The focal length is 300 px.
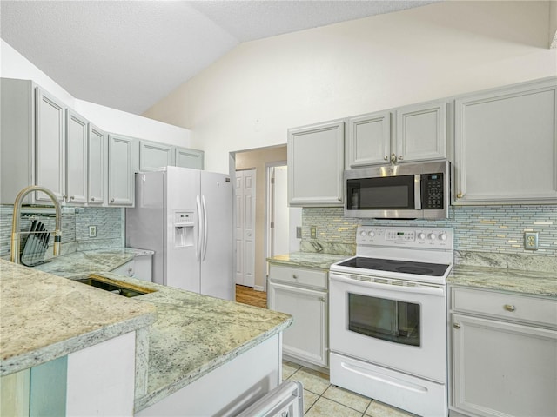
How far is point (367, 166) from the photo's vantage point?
2.38 metres

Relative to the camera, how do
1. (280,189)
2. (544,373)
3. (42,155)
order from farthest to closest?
(280,189) > (42,155) > (544,373)

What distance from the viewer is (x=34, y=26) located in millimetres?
2504

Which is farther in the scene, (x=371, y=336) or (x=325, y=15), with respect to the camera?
(x=325, y=15)

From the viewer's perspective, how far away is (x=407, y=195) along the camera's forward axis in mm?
2143

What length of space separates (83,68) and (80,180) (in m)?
1.47

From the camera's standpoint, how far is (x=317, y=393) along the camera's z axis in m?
2.14

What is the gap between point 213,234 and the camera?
3.32 m

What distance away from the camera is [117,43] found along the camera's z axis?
3.07m

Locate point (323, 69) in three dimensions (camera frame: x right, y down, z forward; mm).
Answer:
(444, -1384, 2969)

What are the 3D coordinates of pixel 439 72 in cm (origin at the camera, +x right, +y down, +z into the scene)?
(128, -109, 239)

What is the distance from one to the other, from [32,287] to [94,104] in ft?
10.2

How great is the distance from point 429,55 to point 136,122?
316 centimetres

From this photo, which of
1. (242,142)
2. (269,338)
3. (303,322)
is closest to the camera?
(269,338)

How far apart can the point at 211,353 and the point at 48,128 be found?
1.98 m

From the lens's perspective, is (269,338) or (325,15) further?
(325,15)

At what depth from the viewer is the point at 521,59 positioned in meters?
2.09

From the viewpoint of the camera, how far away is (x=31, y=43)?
2637 mm

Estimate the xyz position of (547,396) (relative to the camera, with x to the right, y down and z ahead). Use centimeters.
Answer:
(141, 99, 157)

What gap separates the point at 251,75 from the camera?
3512 mm

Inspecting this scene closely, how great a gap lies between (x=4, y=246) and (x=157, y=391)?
2281mm

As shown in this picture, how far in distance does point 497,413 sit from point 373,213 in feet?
4.49
